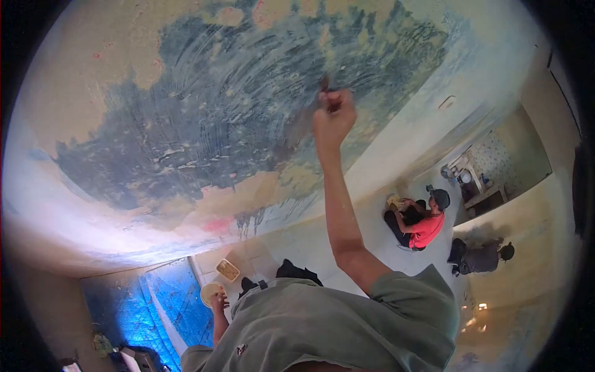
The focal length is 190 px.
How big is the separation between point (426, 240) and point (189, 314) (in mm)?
2145

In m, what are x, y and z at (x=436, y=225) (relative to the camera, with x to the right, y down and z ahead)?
(1.302, 0.322, 1.389)

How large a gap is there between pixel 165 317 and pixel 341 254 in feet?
4.99

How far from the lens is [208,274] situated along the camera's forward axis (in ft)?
4.12

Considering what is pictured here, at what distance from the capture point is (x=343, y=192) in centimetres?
36.1

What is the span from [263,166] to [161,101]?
324mm

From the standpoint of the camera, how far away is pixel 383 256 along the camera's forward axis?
5.918ft

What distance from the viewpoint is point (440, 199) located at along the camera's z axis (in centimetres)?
134.0

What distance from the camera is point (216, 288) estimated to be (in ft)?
3.50

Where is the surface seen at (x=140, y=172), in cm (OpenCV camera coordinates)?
(-32.4, -3.7, 30.3)

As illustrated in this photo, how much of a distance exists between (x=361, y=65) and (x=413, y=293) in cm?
38.1

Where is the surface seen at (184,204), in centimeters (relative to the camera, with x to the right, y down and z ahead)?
(-33.6, 4.4, 51.3)

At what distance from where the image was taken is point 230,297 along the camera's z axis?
3.576 feet

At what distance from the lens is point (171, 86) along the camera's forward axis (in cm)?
18.7

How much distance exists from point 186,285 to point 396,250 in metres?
1.98

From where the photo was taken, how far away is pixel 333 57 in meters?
0.25

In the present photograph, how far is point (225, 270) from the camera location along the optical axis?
127.3 cm

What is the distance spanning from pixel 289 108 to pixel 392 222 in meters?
1.78
